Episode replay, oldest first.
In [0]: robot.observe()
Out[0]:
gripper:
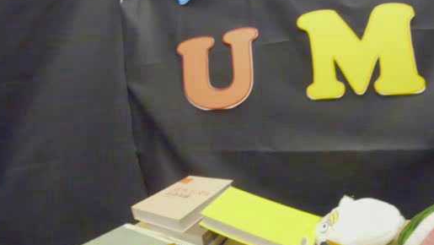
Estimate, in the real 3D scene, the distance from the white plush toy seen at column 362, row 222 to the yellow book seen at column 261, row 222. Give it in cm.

Approx. 22.2 centimeters.

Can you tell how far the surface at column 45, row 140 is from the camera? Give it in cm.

Approx. 91.1 centimeters.

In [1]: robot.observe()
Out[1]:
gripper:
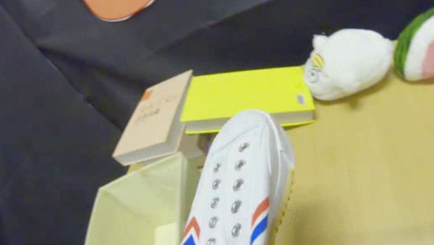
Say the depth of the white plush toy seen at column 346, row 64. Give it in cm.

Approx. 45.0 centimeters.

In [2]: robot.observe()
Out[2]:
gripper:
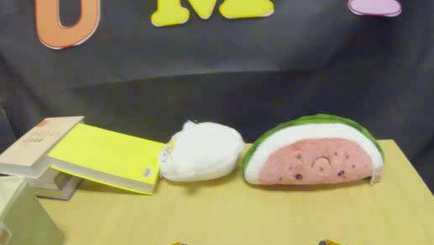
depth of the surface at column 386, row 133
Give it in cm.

Approx. 76.0 centimeters.

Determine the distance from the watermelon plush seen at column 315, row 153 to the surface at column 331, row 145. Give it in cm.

Approx. 3.7 centimeters.

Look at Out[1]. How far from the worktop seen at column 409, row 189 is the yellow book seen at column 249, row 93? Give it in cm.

Approx. 37.7 centimeters.

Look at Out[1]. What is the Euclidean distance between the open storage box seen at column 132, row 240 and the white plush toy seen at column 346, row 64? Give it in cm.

Approx. 54.6 centimeters.

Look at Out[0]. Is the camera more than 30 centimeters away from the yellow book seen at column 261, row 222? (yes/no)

Yes.

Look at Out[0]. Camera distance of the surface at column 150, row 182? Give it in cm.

Approx. 120.7 centimeters.

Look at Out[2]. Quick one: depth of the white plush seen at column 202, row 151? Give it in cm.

Approx. 55.5 centimeters.

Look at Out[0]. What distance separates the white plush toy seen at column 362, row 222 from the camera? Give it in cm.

Approx. 44.6 centimeters.

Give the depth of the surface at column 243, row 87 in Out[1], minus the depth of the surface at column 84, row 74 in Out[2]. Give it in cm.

-26.2 centimeters.

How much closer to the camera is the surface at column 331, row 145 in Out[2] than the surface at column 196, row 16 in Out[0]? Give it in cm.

56.1 centimeters.

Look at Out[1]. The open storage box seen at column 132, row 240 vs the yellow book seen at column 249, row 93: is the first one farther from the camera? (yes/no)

No.

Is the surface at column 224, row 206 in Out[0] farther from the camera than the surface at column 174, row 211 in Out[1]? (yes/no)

Yes.

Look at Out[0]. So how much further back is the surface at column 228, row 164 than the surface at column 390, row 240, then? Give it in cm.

Approx. 54.5 centimeters.

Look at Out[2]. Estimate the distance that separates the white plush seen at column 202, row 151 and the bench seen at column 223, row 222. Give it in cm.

Approx. 17.3 centimeters.

